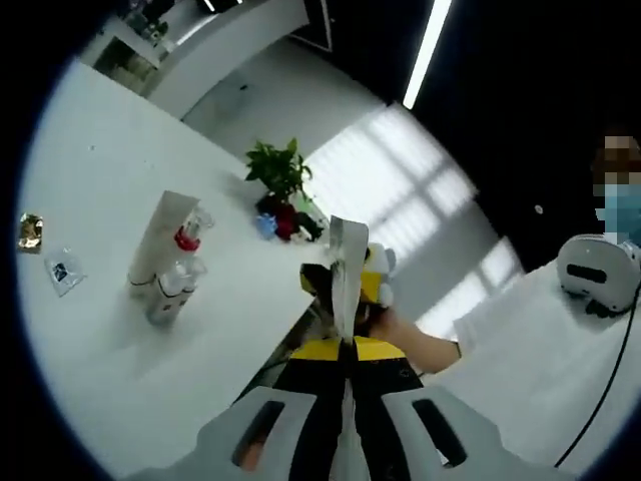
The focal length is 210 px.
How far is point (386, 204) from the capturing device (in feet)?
7.777

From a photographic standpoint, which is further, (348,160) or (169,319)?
(348,160)

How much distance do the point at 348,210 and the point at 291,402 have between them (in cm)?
238.2

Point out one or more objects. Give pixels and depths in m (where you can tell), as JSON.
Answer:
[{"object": "tall white tube", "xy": [158, 238]}, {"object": "red collar", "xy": [186, 238], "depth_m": 0.222}, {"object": "small gold packet", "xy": [29, 231]}, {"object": "clear sachet", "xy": [62, 272]}]

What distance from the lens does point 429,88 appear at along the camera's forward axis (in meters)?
1.990

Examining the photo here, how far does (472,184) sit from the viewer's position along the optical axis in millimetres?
2317

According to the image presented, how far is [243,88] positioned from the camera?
2203 millimetres

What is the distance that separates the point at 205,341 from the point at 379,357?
328 mm

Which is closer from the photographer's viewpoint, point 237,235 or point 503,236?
point 237,235

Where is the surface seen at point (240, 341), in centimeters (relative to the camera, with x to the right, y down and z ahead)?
(-19.6, 18.2, 35.1)

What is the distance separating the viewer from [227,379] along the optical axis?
25.5 cm

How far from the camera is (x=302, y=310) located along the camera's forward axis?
2.282 ft

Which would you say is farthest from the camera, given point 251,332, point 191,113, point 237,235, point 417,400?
point 191,113

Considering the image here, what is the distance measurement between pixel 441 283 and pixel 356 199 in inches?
56.11

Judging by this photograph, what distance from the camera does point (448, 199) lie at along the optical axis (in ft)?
7.674

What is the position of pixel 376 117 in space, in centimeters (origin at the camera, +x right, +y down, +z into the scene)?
(43.5, -164.2, 231.1)

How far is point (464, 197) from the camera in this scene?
7.630ft

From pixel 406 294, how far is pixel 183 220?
244.0 cm
